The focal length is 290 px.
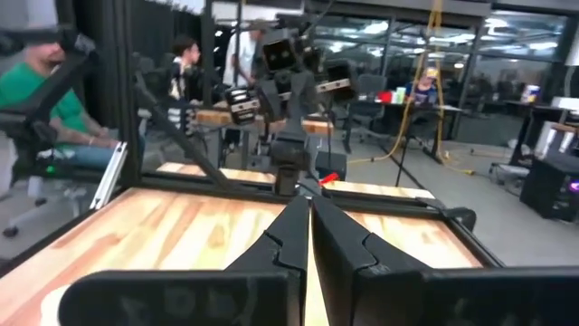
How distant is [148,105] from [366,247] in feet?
2.152

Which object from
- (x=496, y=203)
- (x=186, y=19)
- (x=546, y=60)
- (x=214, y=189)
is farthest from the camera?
(x=546, y=60)

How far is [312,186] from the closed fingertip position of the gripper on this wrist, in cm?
60.0

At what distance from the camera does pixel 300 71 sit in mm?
414

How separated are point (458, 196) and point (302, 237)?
357.1 cm

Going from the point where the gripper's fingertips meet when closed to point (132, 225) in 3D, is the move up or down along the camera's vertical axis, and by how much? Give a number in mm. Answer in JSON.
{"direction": "down", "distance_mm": 100}

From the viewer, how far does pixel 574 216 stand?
9.008 ft

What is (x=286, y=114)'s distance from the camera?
1.289ft

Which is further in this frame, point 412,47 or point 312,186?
point 412,47

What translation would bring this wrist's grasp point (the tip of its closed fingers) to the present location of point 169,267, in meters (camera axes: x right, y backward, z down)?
(-0.188, -0.331, 0.142)

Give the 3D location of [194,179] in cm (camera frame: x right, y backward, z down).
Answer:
(-22.9, -71.8, 4.7)

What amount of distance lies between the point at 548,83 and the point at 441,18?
67.52 inches

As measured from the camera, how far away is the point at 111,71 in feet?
1.964

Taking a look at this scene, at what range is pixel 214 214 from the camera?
0.605 metres

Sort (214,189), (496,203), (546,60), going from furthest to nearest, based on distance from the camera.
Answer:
1. (546,60)
2. (496,203)
3. (214,189)

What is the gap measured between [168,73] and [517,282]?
77.52 inches

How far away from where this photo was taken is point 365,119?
496.0cm

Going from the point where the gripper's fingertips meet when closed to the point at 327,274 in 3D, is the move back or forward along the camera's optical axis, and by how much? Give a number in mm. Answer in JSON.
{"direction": "back", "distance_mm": 26}

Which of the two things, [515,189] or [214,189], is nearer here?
[214,189]

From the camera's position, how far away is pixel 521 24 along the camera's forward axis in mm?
4357

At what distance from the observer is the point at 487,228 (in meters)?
2.515

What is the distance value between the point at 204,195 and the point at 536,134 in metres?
4.429

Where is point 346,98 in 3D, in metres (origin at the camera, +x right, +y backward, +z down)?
(0.083, -0.414, -0.087)

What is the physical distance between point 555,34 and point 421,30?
1.905 m

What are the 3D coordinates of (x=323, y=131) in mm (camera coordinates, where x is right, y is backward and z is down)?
(198, -1649, -159)

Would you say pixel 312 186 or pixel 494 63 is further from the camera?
pixel 494 63

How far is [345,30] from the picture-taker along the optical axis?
4.642 meters
